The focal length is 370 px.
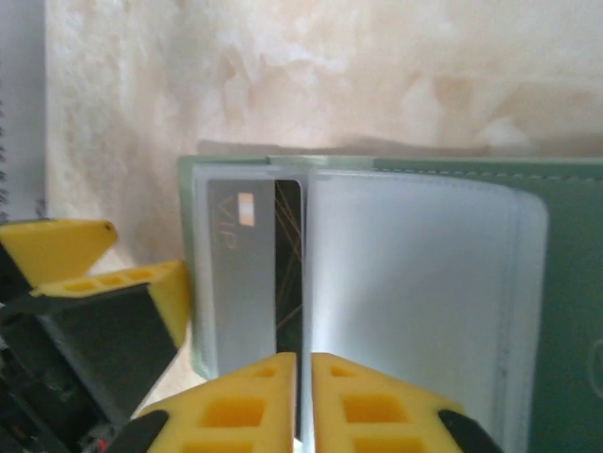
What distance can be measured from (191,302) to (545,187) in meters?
0.147

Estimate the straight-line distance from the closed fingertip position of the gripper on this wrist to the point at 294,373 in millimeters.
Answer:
14

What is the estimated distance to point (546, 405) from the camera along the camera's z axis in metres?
0.071

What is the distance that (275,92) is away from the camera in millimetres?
127

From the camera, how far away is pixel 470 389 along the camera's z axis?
7.9cm

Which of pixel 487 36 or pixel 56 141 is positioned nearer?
pixel 487 36

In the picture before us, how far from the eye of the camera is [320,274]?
0.354ft

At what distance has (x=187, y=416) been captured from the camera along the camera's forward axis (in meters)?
0.063

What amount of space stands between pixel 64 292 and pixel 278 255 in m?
0.081

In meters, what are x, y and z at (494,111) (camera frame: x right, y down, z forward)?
(0.040, -0.025, 0.077)

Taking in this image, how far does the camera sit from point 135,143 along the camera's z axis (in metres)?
0.226

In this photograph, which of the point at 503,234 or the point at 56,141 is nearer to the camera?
the point at 503,234

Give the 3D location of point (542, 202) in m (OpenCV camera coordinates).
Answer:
(0.045, -0.005, 0.069)

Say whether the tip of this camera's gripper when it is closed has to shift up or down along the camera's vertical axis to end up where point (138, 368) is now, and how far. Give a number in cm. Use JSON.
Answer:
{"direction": "down", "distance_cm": 1.9}

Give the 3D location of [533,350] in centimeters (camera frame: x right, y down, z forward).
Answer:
(4.5, 2.3, 7.1)

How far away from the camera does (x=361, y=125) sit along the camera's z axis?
10.2cm

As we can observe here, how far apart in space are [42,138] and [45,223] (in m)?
0.330

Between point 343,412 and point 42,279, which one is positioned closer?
point 343,412

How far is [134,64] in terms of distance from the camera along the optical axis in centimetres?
21.7

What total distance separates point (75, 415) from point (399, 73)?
160mm

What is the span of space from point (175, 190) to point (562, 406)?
17.5 centimetres

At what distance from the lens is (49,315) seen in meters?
0.119

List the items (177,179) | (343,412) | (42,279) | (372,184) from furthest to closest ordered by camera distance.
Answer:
(42,279), (177,179), (372,184), (343,412)

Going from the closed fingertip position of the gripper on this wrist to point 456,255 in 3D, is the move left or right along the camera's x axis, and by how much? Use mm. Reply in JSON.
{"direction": "right", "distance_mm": 33}

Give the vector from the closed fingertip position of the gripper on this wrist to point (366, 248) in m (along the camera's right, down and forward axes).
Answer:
(0.016, -0.031, 0.002)

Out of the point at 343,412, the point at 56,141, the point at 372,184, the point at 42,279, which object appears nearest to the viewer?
the point at 343,412

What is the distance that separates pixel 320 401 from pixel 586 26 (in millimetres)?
82
